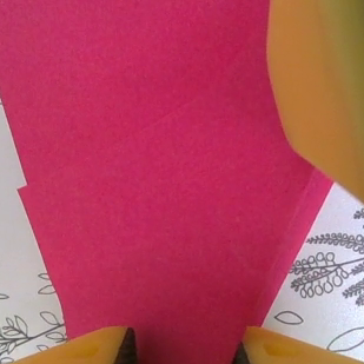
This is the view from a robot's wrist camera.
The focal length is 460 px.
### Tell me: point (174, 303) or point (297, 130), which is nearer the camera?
point (297, 130)

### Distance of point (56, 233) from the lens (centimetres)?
11.5

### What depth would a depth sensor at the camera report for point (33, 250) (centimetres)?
11.7

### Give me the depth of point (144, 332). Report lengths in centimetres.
11.2

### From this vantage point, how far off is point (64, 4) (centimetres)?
11.1

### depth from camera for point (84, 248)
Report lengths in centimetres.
11.4

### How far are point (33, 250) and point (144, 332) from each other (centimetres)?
3.5

